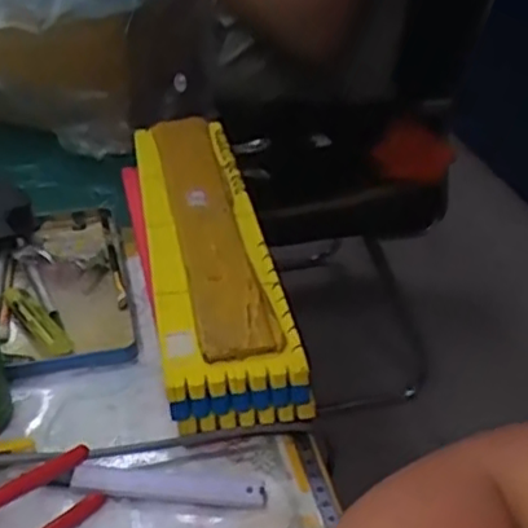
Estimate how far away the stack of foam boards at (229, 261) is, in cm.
54.1
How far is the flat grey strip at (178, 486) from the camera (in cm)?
40.2
